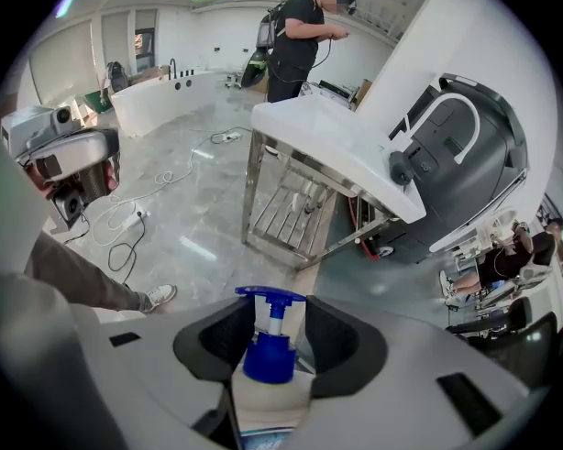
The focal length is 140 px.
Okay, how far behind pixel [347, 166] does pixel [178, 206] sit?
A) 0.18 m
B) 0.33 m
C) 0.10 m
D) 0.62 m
D)
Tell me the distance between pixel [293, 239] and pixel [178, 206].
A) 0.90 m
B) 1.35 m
A)
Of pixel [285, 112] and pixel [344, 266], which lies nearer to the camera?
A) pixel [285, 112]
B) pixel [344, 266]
A)
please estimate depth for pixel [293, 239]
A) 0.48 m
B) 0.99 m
B)
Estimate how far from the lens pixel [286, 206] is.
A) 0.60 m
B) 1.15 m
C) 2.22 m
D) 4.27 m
B)
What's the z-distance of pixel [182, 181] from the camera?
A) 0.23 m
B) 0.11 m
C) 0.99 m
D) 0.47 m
C)
